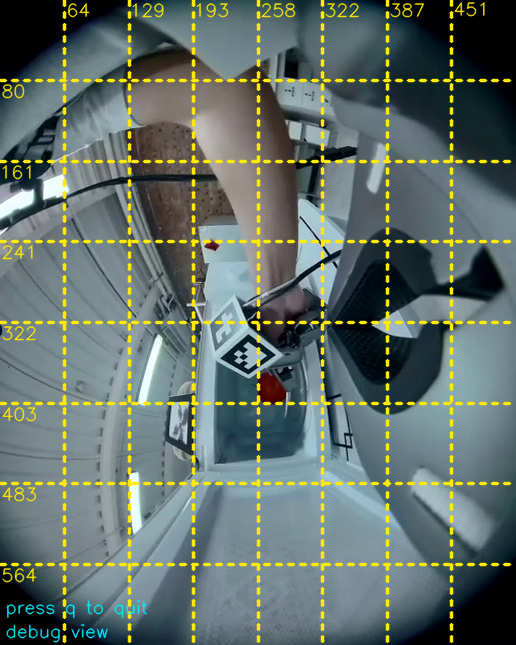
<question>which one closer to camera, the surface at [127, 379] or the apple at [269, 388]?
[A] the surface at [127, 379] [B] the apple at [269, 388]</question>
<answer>[B]</answer>
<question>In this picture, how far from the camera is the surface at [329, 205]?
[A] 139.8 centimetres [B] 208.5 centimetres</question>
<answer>[A]</answer>
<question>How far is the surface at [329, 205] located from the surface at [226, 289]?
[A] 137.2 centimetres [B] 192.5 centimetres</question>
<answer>[B]</answer>
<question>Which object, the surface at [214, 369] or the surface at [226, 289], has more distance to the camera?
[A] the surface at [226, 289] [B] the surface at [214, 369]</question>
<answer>[A]</answer>
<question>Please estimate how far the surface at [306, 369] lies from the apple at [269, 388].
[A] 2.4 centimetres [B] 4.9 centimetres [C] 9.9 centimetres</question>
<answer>[C]</answer>
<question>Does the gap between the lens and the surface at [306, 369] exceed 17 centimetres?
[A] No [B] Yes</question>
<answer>[B]</answer>
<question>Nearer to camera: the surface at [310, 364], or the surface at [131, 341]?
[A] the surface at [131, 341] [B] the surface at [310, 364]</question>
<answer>[B]</answer>
